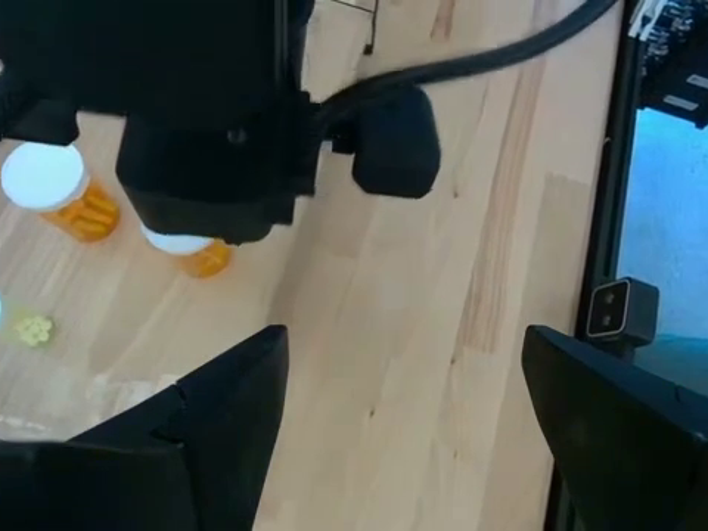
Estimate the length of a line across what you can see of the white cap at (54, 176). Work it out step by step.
Actual size ~ 4.7 cm
Opposite edges: (2, 176), (86, 176)
Size in the image = 86 - 2 = 84 px
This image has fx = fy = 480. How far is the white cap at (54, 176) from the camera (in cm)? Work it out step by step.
Depth = focal length * actual size / size in the image = 480 * 4.7 / 84 = 26.9 cm
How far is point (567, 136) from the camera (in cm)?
45.7
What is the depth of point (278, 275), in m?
0.340
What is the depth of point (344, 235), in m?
0.401
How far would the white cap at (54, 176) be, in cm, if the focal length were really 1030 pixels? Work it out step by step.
Depth = focal length * actual size / size in the image = 1030 * 4.7 / 84 = 57.6 cm
